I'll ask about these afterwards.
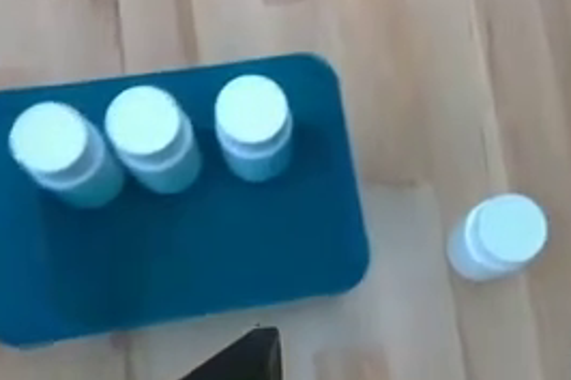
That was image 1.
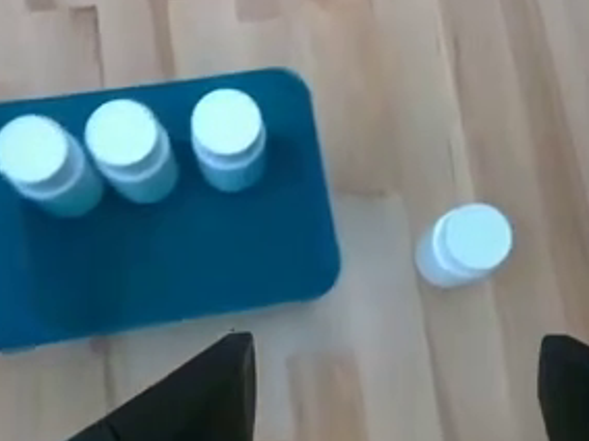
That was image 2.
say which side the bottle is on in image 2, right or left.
Left.

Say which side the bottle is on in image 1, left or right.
Left.

